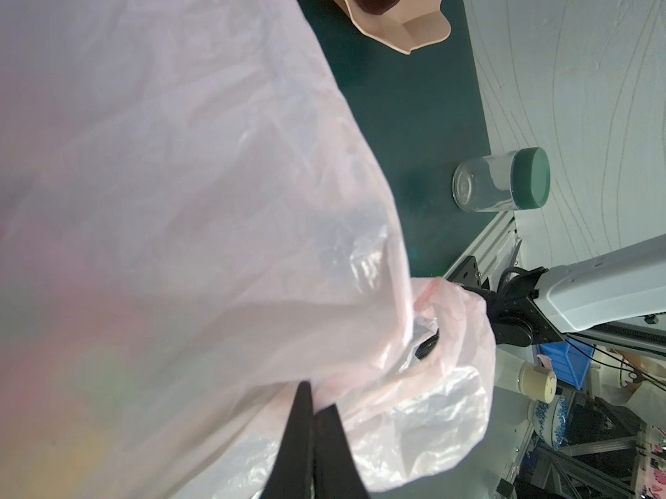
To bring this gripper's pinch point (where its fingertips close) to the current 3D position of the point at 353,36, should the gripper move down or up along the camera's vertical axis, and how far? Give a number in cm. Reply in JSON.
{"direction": "up", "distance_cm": 28.2}

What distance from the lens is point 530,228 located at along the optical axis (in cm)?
64.6

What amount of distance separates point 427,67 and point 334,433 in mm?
482

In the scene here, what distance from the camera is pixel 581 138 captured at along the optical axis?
0.51m

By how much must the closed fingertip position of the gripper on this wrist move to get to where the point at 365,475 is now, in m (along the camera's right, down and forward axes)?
(0.022, 0.044, 0.031)

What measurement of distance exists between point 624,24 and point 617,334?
1.363ft

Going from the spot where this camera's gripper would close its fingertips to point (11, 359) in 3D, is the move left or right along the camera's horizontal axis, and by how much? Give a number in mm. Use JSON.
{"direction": "left", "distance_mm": 195}

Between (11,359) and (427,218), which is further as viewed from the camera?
(427,218)

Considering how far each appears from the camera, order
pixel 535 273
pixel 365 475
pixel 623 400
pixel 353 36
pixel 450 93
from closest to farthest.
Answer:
pixel 365 475
pixel 353 36
pixel 535 273
pixel 450 93
pixel 623 400

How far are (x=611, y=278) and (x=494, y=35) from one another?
1.423 ft

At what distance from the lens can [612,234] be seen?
0.56m

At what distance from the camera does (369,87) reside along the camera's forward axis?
1.143ft

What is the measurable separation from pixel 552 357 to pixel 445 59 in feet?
2.69

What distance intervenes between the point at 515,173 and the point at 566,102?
0.22 m

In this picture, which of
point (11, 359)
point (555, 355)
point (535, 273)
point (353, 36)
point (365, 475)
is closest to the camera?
point (365, 475)

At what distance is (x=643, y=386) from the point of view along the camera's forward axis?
3.383ft

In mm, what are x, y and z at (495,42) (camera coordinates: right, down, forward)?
(288, -346, 515)

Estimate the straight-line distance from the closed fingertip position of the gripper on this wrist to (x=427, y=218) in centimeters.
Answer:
39.1

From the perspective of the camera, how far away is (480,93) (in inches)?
22.22

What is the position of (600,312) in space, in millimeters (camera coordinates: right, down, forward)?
(282, 63, 321)

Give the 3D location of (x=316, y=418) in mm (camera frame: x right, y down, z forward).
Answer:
(-5, 45, 82)

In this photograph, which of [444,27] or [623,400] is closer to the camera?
[444,27]

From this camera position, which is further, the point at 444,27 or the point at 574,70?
the point at 574,70

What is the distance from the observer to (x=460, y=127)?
0.49 metres

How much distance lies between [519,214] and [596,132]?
0.19m

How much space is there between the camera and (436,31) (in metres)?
0.34

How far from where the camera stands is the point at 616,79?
0.45 meters
